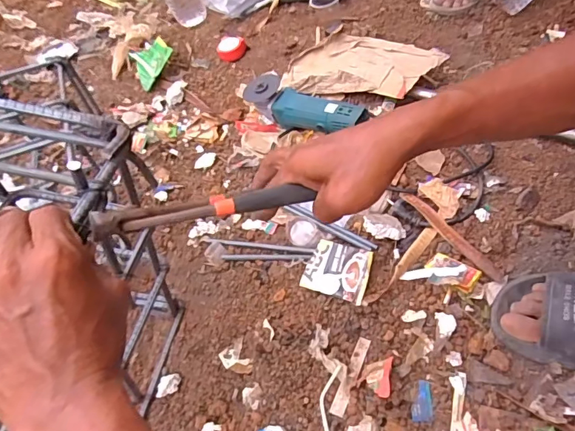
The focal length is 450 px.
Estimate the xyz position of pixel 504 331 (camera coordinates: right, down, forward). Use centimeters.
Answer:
(27.1, 14.2, 53.1)

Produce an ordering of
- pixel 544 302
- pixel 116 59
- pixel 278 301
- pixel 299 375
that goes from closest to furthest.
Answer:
pixel 544 302 → pixel 299 375 → pixel 278 301 → pixel 116 59

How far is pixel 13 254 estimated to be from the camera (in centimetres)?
27.4

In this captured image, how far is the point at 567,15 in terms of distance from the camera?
2.919 feet

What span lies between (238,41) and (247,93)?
0.822 feet

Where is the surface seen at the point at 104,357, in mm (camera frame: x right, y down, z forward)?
(-98, 78, 274)

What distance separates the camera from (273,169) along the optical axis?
400 millimetres

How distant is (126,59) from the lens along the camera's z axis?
3.696 ft

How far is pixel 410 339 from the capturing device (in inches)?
22.66

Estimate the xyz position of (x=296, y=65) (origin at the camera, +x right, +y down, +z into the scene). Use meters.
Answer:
(0.025, -0.326, 0.952)

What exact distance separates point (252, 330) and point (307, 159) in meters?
0.374

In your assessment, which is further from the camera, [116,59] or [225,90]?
[116,59]

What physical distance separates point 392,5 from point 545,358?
33.99 inches

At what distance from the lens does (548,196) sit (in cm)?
64.4

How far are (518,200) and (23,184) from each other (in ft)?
2.883

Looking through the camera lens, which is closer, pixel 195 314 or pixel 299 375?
pixel 299 375

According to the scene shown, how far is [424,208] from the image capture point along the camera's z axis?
665 millimetres

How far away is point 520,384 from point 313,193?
36.8 centimetres

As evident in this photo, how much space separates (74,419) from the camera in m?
0.245

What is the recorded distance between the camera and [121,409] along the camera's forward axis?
0.251 m

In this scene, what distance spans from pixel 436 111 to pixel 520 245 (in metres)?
0.390

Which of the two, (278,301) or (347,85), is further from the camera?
(347,85)

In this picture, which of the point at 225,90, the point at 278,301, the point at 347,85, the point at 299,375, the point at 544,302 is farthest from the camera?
the point at 225,90
